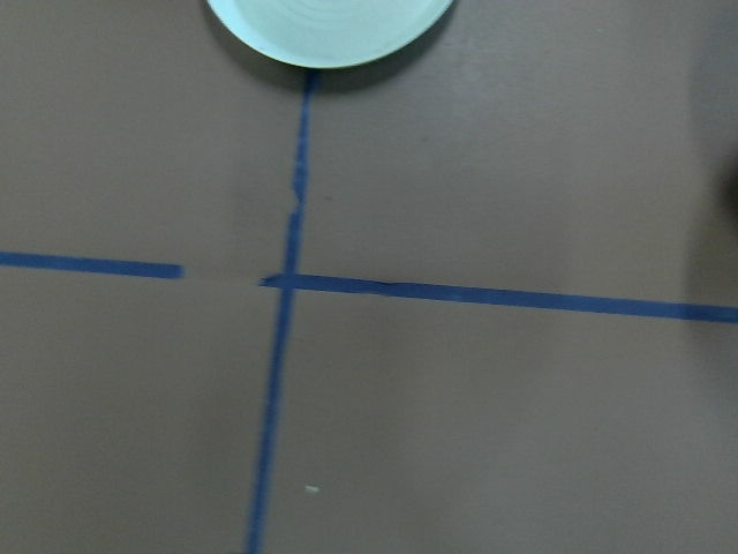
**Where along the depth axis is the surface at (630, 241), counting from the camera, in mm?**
344 millimetres, roughly.

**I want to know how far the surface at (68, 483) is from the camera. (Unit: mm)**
I'd say 358 millimetres.

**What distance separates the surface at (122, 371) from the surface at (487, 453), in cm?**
24.8 centimetres

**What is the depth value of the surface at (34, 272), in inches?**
Depth: 14.6 inches.

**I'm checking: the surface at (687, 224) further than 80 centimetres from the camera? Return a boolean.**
false

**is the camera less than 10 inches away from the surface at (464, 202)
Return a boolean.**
false

